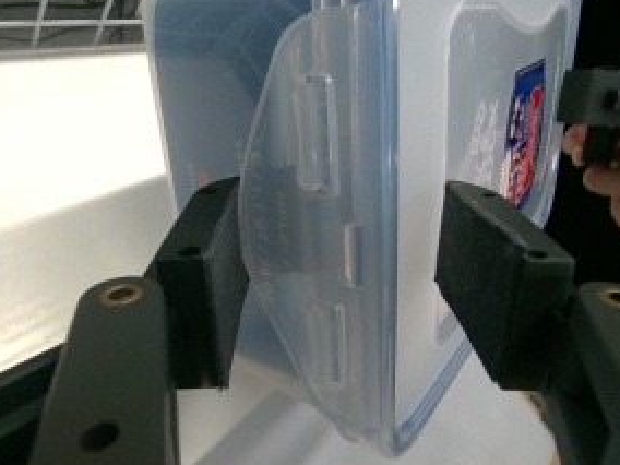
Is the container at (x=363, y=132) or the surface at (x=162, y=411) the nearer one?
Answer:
The surface at (x=162, y=411)
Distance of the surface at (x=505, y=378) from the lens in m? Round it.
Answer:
0.09 m
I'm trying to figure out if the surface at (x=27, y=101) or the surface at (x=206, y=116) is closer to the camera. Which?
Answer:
The surface at (x=206, y=116)
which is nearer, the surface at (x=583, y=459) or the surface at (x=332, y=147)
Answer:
The surface at (x=583, y=459)
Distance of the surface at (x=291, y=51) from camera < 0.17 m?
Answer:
Yep
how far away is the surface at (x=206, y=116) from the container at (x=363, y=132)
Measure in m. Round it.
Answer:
0.06 m
